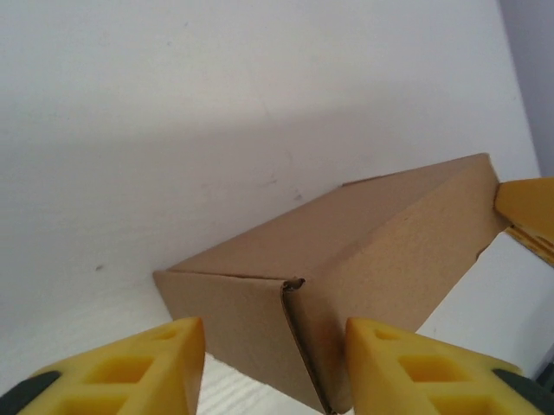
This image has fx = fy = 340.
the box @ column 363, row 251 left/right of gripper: right
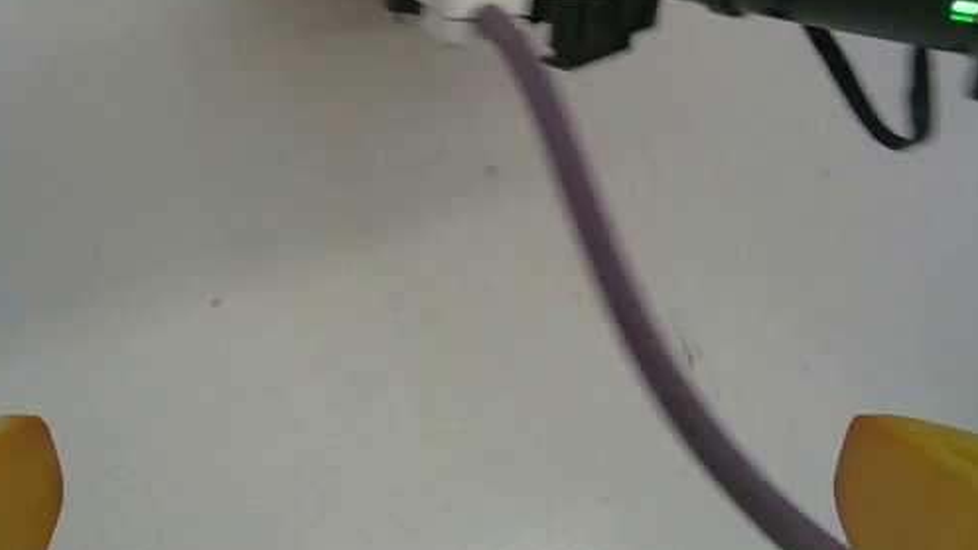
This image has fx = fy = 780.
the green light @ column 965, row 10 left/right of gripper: right
